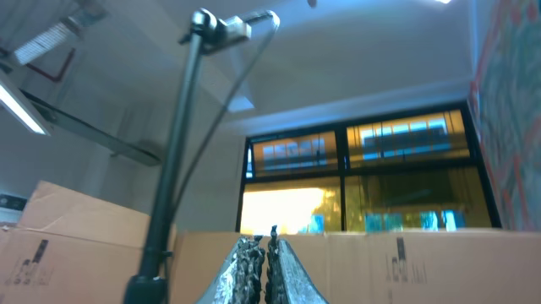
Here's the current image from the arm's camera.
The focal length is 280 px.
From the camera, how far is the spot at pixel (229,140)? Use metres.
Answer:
3.702
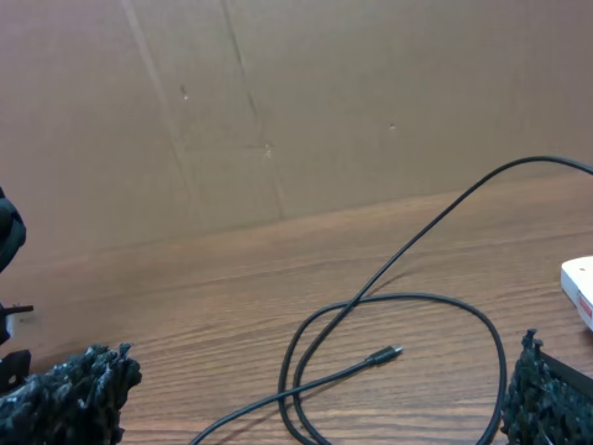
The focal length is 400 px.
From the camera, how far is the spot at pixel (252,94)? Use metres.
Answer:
0.593
